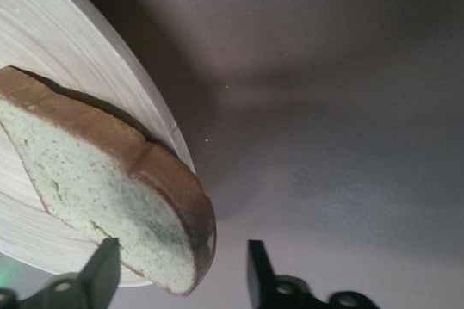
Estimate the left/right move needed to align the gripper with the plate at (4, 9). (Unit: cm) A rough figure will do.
8 centimetres left
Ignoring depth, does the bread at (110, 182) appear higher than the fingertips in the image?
Yes
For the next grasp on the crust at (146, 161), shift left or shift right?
Left
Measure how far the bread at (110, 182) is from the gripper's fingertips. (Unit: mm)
51 millimetres
